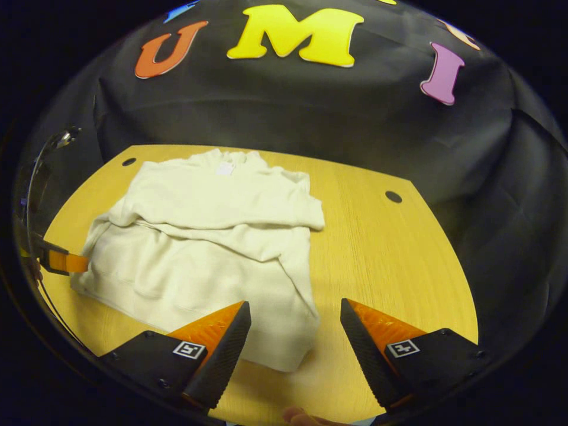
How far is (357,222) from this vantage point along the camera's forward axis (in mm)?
371

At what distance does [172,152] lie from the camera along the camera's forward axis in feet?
1.70

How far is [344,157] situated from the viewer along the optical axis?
1.870 feet

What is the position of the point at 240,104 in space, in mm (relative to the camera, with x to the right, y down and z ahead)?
(-134, -362, 462)

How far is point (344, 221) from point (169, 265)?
1.066 ft

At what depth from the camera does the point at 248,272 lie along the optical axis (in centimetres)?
22.8

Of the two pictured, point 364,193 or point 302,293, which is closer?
point 302,293

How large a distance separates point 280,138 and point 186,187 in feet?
1.10

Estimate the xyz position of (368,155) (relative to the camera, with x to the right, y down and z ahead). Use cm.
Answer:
(27.6, -21.6, 55.4)

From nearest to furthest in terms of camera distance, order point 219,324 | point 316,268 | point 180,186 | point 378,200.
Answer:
point 219,324, point 316,268, point 180,186, point 378,200

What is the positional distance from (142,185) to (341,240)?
43.1cm

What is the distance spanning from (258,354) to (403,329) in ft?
0.52

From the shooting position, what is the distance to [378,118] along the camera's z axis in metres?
0.45

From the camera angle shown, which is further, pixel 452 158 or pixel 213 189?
pixel 452 158

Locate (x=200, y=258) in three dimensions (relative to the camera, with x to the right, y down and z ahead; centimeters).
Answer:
(-10.8, 6.5, 22.1)

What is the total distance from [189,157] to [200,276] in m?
0.45

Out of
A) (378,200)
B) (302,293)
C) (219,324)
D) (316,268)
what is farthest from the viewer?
(378,200)

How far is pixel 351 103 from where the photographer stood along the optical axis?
433mm

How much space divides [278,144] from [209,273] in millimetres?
485

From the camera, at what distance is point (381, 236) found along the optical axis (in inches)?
13.72

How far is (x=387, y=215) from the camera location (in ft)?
1.35

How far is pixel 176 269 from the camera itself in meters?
0.21

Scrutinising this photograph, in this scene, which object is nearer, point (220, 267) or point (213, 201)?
point (220, 267)
